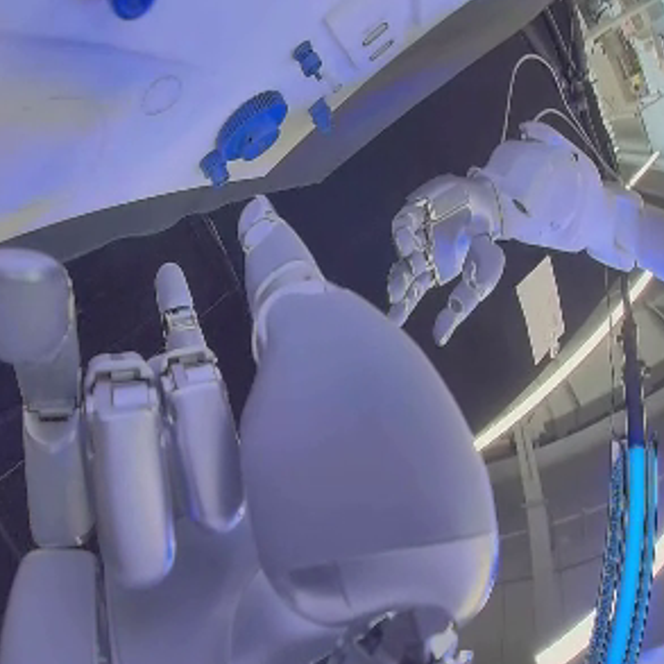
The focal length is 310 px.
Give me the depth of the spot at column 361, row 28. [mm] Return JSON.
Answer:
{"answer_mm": 178}
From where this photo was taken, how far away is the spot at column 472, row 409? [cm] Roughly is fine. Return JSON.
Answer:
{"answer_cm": 120}
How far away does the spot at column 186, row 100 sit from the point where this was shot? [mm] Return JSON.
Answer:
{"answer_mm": 135}
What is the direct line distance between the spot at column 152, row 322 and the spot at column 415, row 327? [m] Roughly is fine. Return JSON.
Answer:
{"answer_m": 0.87}
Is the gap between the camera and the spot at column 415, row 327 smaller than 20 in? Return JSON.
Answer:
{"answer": false}
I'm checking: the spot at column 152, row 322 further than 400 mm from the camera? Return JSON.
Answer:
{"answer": true}
